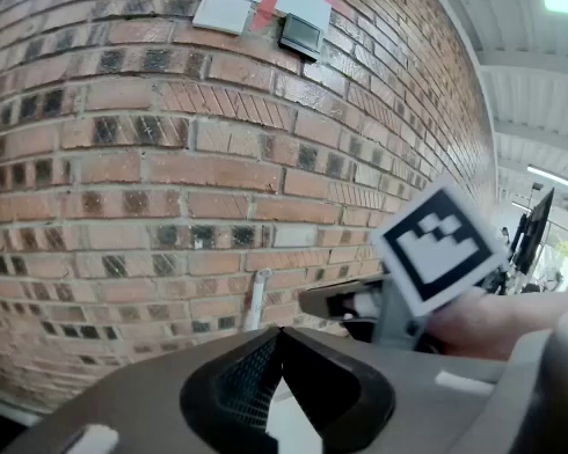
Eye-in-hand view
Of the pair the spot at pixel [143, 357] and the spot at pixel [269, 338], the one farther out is the spot at pixel [143, 357].
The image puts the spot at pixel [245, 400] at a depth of 57 mm.
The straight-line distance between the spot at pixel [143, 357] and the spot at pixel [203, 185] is 456 mm.
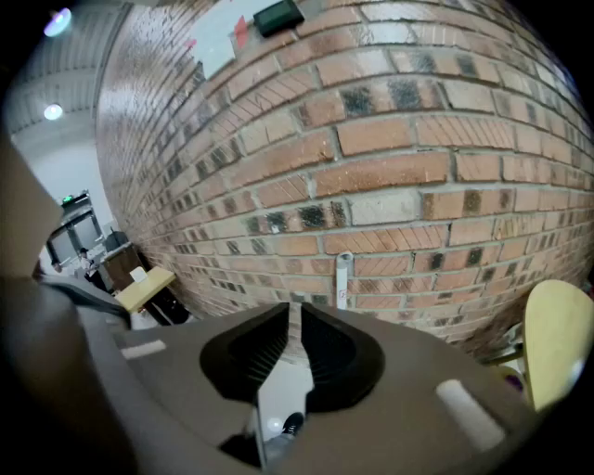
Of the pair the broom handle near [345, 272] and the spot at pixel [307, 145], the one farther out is the broom handle near [345, 272].
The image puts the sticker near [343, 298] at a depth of 292 mm.
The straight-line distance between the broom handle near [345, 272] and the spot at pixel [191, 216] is 482 mm.
